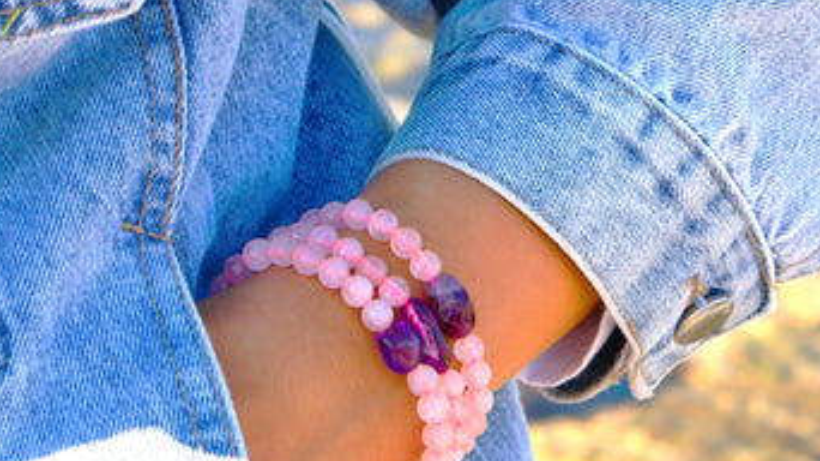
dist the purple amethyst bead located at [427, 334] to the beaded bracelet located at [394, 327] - 0.8 centimeters
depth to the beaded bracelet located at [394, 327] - 48.9 centimeters
